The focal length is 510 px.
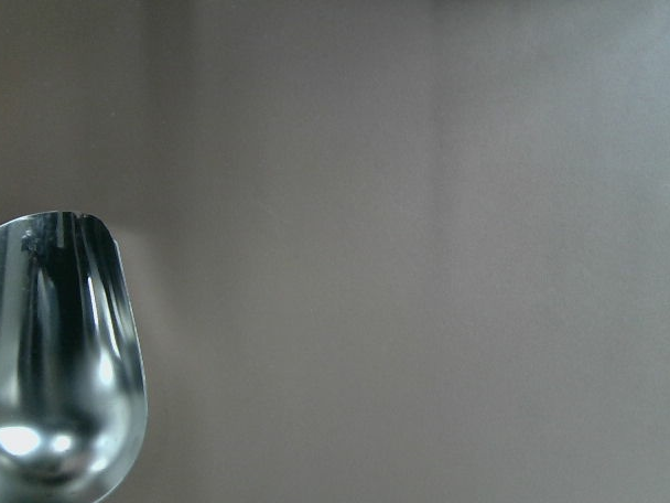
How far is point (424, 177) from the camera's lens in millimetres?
282

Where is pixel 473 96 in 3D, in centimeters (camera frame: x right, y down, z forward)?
(7.6, -8.5, 27.7)

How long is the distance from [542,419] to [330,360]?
138 millimetres

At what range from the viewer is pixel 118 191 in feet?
0.89

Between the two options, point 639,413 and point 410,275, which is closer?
point 410,275

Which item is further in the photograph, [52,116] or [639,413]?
[639,413]

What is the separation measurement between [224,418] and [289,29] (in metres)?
0.22

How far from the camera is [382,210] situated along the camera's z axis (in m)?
0.28

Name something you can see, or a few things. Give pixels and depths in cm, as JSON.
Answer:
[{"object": "metal scoop", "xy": [51, 370], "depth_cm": 25.6}]

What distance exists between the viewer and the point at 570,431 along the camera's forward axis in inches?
12.44

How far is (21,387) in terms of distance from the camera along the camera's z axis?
254mm

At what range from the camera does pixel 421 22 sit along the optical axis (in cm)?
26.9

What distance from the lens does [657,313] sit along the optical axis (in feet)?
1.01

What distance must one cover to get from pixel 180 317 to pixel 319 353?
8.1 cm

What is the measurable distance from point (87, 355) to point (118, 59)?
15.2cm

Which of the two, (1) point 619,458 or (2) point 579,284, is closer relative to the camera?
(2) point 579,284

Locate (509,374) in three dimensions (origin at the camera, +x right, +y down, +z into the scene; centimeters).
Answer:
(10.5, 7.4, 30.6)

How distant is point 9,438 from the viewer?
25.4cm
